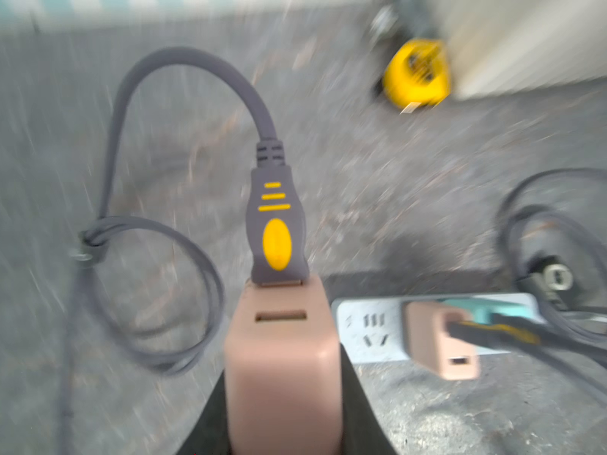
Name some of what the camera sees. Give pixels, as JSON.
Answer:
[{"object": "pink adapter", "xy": [279, 338]}]

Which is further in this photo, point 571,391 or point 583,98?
point 583,98

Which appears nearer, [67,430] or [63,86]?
[67,430]

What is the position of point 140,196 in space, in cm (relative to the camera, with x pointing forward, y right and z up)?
(25.9, -17.5, 3.1)

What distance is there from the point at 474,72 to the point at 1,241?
51.3 cm

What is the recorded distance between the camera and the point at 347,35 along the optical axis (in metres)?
0.300

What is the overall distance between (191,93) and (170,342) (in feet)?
0.829

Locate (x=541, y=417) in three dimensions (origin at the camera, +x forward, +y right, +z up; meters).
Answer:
(0.282, 0.238, -0.180)

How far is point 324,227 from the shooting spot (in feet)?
0.941

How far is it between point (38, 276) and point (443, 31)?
0.496 metres

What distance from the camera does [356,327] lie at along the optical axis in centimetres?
23.7

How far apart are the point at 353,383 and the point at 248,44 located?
1.095ft

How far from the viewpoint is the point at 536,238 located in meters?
0.310

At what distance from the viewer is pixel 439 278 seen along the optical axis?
309 mm

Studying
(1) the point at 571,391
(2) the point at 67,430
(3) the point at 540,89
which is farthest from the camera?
(3) the point at 540,89

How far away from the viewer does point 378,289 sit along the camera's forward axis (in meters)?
0.296

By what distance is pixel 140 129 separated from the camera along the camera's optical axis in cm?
25.7

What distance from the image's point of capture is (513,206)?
1.028ft
